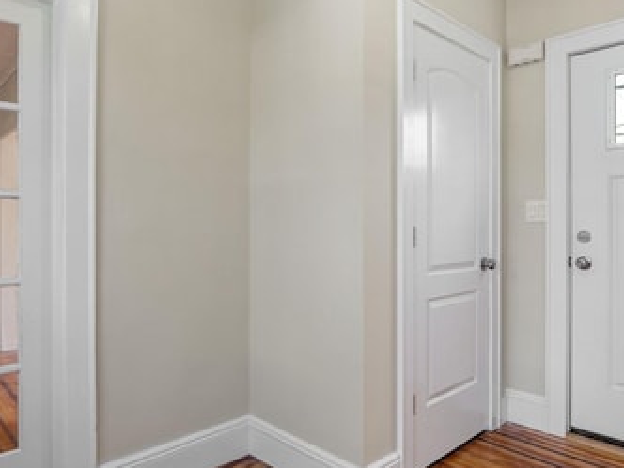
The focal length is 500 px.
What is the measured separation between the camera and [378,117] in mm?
2048

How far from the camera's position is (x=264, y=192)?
2.41 metres

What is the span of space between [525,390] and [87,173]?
2.55 m

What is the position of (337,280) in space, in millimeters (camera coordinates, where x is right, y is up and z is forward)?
(101, -191, 2090)

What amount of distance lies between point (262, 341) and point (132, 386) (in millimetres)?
639

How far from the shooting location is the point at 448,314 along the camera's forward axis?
2.49 metres

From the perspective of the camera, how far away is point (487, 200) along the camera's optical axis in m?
2.75

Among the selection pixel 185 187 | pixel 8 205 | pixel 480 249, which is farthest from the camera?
pixel 480 249

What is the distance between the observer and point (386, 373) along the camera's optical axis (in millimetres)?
2137

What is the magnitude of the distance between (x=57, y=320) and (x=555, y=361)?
246cm

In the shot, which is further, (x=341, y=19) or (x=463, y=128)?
(x=463, y=128)

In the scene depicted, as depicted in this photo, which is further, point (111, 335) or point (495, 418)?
point (495, 418)

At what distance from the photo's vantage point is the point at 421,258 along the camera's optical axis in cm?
231

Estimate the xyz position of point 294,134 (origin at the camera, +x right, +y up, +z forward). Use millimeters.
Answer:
(-86, 460, 2254)

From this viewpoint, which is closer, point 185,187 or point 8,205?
point 8,205

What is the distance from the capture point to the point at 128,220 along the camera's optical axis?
2033mm

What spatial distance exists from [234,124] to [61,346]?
1.23 metres

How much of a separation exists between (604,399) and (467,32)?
6.58ft

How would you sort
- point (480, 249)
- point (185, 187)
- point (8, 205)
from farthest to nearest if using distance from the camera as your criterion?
1. point (480, 249)
2. point (185, 187)
3. point (8, 205)

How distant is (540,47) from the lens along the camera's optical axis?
8.99 feet

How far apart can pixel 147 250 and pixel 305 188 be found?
2.41ft

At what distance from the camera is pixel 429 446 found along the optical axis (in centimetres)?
239

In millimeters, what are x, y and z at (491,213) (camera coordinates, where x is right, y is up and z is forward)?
(982, 120, 2773)
